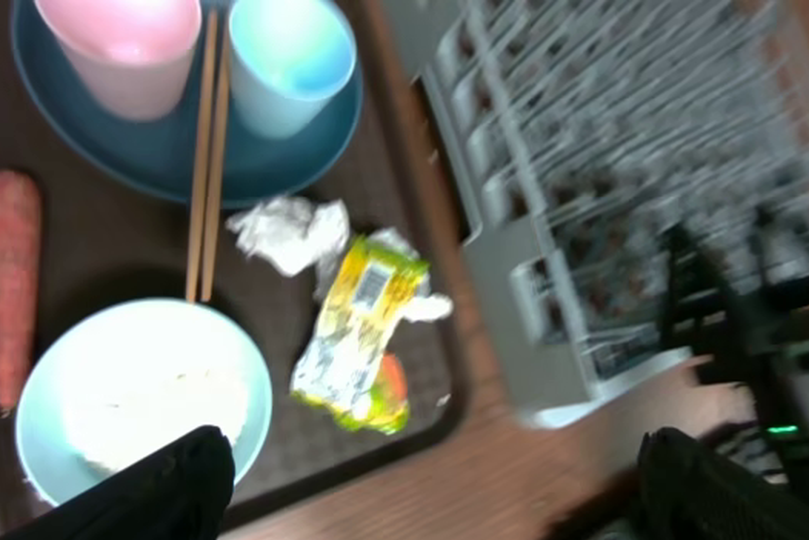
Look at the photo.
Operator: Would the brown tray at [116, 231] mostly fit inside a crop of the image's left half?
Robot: yes
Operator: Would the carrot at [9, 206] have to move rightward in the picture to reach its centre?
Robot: yes
